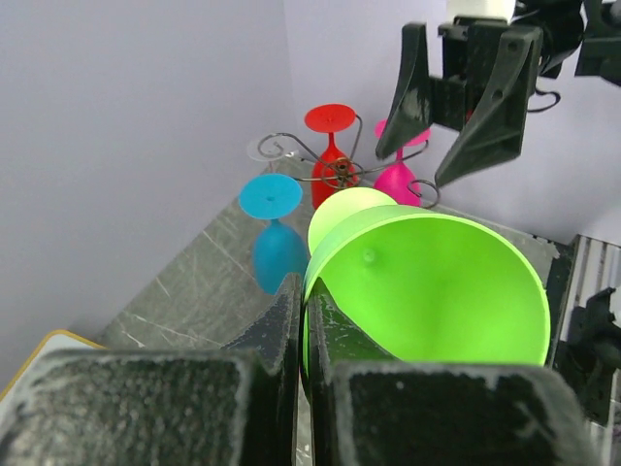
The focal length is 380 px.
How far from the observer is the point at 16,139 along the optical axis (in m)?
0.488

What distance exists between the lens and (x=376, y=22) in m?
0.727

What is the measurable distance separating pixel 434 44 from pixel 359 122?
25.0cm

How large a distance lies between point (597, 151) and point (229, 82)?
27.82 inches

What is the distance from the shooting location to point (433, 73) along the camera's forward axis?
28.97 inches

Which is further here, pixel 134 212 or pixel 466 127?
pixel 134 212

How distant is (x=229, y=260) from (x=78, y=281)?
286 mm

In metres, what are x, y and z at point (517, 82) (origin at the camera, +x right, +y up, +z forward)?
(0.159, 0.118, 0.288)

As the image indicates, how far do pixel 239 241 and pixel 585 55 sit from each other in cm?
68.5

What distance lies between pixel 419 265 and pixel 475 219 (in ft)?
2.522

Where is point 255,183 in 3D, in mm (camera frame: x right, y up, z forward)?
(-66, 65, 469)

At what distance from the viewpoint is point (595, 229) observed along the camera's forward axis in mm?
773

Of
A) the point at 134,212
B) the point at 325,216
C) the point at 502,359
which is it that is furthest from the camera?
the point at 134,212

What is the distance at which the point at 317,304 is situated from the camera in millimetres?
112

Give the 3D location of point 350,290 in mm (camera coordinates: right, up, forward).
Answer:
(22, -29, 204)

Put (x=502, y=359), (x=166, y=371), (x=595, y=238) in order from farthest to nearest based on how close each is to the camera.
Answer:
(x=595, y=238), (x=502, y=359), (x=166, y=371)

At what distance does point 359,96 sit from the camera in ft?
2.822

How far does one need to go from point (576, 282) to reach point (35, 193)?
0.941m

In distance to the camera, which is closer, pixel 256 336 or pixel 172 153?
pixel 256 336

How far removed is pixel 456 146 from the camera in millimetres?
303

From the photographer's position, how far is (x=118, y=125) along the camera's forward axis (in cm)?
60.5

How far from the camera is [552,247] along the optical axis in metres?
0.795
